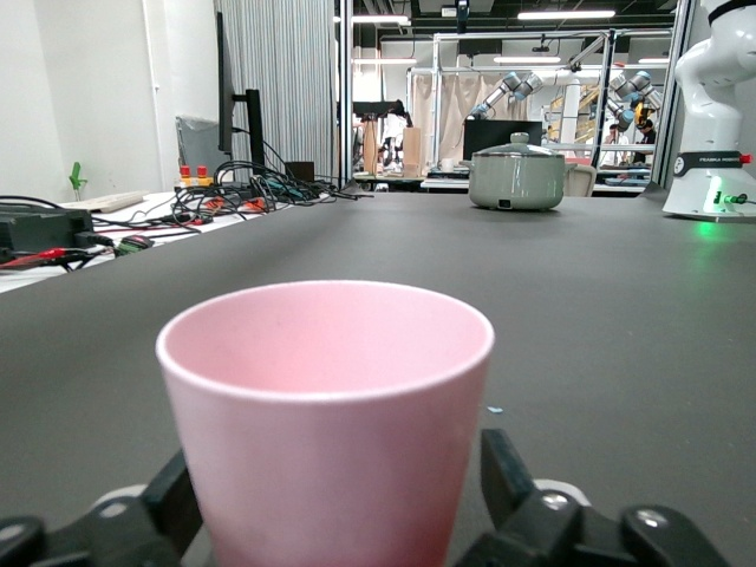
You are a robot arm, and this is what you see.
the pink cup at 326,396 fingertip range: 0.10 m
